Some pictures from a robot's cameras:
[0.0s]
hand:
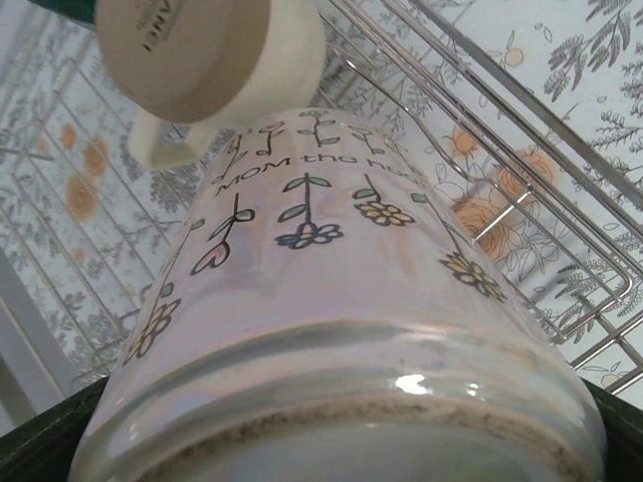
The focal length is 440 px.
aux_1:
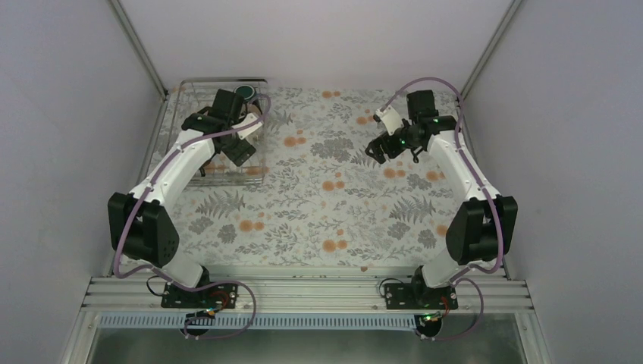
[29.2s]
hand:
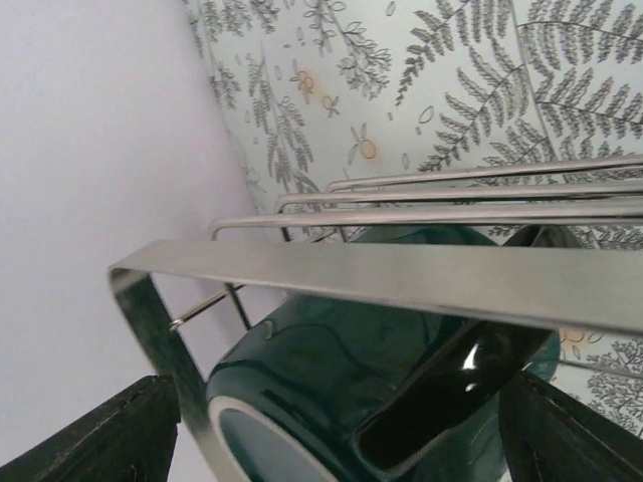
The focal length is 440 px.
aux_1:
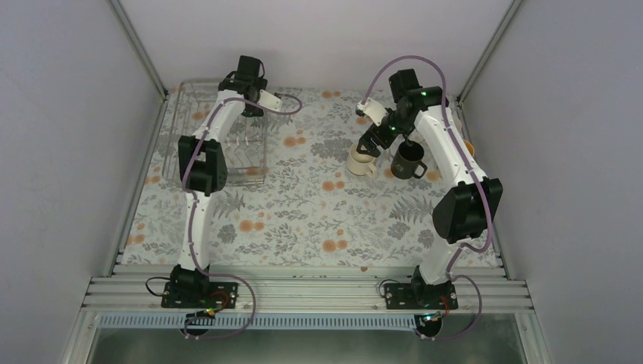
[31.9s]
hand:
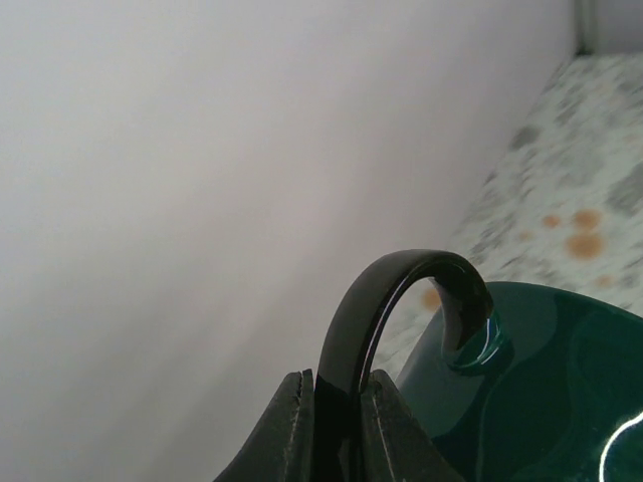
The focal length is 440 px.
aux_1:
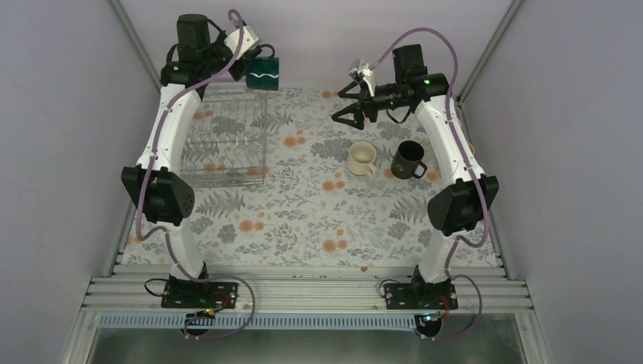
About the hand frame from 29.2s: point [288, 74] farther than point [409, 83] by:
3.6 cm.
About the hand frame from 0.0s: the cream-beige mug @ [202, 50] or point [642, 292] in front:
The cream-beige mug @ [202, 50].
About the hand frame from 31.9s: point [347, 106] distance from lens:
40.9 cm.
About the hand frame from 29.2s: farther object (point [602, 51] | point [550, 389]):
Point [602, 51].
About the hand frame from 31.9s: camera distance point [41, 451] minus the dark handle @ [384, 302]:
20.3 cm.
